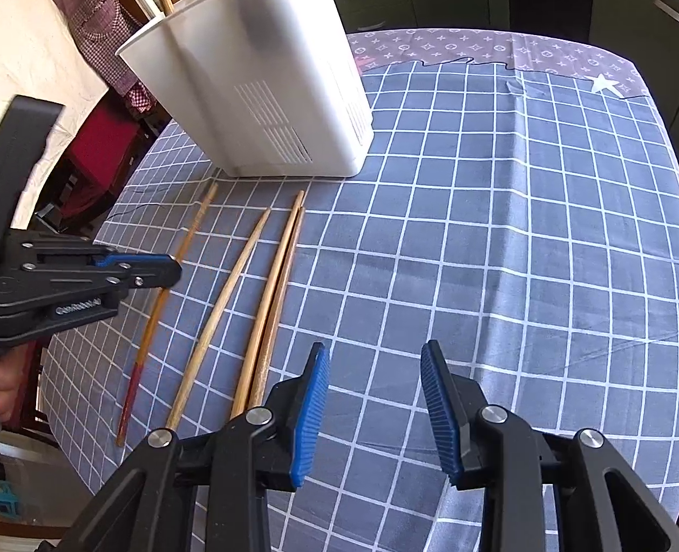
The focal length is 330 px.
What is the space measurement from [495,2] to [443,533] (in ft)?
6.222

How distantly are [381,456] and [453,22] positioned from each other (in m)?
1.934

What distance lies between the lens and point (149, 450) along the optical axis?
6.1 centimetres

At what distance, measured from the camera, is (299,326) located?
19.9 centimetres

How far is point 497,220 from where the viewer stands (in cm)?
18.3

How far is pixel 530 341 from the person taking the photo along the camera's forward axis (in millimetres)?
150

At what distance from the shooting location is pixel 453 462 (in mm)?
65

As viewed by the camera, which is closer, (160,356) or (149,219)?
(160,356)

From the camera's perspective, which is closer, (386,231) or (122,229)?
(386,231)

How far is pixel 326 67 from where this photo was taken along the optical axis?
0.156 meters

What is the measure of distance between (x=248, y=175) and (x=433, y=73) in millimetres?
195

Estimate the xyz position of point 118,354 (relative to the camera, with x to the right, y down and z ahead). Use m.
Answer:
(-0.203, 0.070, 0.249)

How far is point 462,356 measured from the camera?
0.160 meters

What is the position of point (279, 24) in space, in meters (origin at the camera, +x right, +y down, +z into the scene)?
(-0.031, -0.118, 0.122)

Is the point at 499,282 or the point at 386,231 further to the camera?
the point at 386,231

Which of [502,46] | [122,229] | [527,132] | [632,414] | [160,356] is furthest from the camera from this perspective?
[122,229]

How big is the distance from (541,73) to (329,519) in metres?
0.381

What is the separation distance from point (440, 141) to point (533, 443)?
0.708 feet

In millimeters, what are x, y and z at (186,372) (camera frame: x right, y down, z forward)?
(-109, 67, 210)

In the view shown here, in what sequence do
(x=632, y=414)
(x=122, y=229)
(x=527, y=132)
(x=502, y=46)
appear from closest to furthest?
1. (x=632, y=414)
2. (x=527, y=132)
3. (x=502, y=46)
4. (x=122, y=229)

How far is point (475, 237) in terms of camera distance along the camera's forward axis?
0.184 meters

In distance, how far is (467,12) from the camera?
4.065 feet

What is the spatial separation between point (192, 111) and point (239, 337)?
6.37 inches
